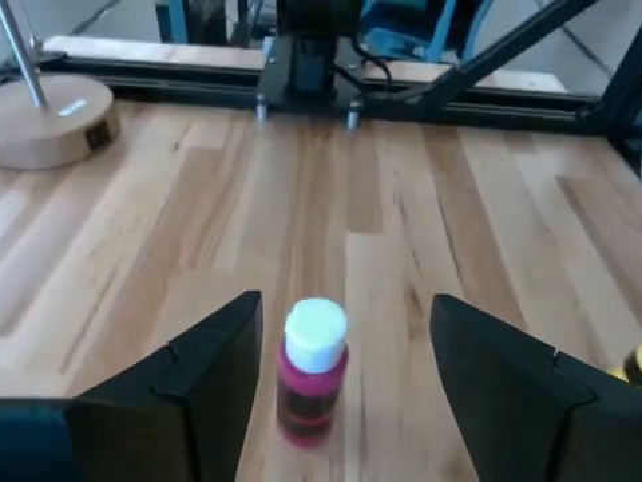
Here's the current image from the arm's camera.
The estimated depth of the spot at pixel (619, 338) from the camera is 31.5 centimetres.
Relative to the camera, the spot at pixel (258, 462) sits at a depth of 23.7 centimetres.
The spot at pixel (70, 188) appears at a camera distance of 39.5 centimetres.
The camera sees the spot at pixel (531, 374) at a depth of 6.7 centimetres.
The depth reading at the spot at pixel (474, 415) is 8.5 centimetres.
